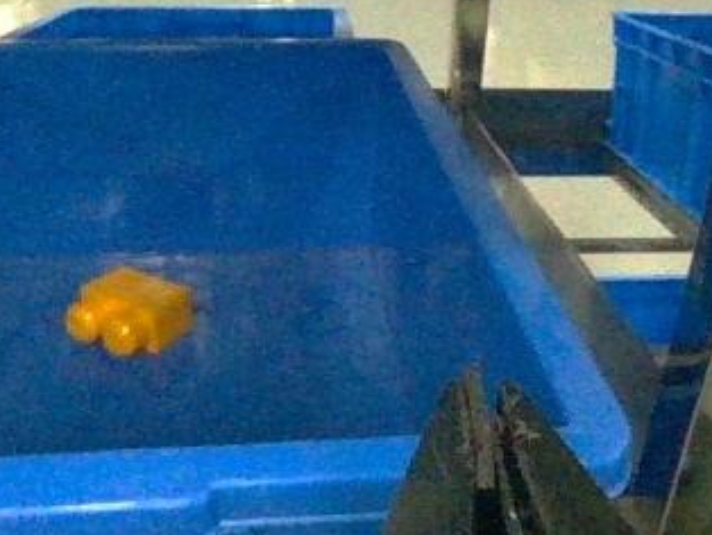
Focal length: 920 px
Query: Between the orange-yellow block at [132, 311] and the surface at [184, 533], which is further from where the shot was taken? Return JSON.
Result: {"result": "orange-yellow block at [132, 311]"}
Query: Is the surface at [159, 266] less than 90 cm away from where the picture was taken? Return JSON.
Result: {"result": true}
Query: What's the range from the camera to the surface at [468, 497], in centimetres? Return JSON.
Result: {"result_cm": 7.6}
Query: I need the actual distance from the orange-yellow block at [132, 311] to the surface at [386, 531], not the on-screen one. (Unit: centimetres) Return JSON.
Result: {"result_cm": 53.3}
